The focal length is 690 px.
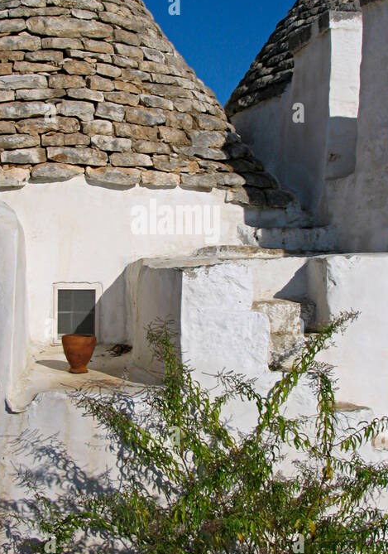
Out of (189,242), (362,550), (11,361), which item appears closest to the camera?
(362,550)

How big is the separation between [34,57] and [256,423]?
4.61 m

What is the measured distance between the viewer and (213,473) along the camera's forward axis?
3.98 meters

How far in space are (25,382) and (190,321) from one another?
4.72ft

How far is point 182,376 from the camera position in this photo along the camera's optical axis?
171 inches

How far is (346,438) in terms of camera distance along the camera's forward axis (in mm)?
4714

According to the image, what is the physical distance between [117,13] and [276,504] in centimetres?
602

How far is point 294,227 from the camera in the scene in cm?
722

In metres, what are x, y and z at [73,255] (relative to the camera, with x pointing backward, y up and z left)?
(-6.65, 0.21, 1.17)

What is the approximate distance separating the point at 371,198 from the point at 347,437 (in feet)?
7.77

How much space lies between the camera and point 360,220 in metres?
6.38

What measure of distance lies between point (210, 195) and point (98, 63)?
1863mm

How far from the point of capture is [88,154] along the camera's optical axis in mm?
6666

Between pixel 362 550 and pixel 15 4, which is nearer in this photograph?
pixel 362 550

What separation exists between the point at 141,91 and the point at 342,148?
2225mm

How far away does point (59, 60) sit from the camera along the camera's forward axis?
7.16 meters

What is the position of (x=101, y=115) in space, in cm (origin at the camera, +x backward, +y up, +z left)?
(-694, 163, 94)

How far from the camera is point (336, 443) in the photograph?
4.71 meters

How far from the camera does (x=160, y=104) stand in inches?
292

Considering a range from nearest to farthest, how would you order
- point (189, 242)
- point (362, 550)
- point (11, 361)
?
point (362, 550)
point (11, 361)
point (189, 242)

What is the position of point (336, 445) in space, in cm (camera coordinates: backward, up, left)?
(-440, -106, -89)

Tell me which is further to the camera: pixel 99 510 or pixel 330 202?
pixel 330 202

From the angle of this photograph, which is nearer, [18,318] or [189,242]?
[18,318]
